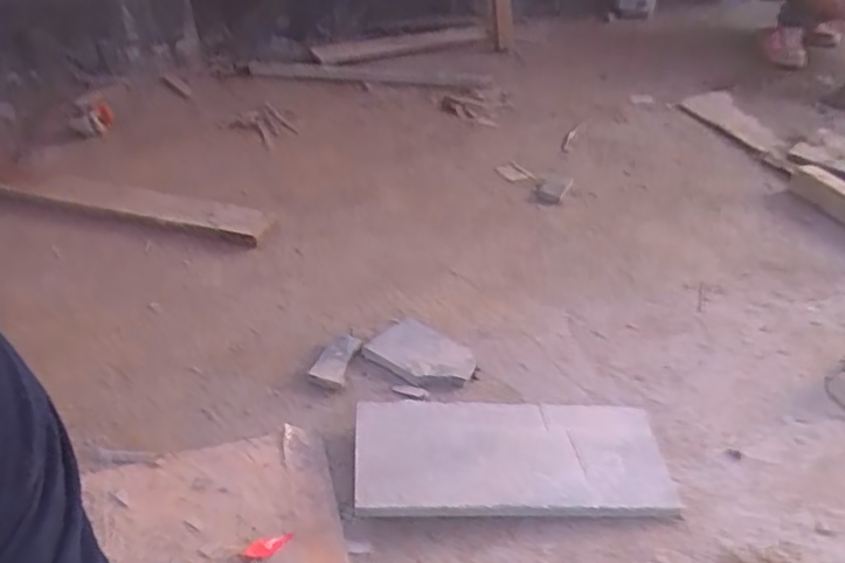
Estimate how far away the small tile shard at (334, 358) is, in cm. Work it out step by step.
Endpoints: (348, 333), (325, 387)
True span ≈ 9.8 cm
Apparent span = √((348 − 325)² + (387 − 333)²) = 59 px
Focal length ≈ 690 px
Depth = focal length × true span ÷ apparent span = 690 × 9.8 ÷ 59 = 114.6 cm
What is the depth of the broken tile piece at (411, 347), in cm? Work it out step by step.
Endpoints: (380, 333), (469, 380)
True span ≈ 17.1 cm
Apparent span = √((469 − 380)² + (380 − 333)²) = 101 px
Depth = focal length × true span ÷ apparent span = 690 × 17.1 ÷ 101 = 116.8 cm
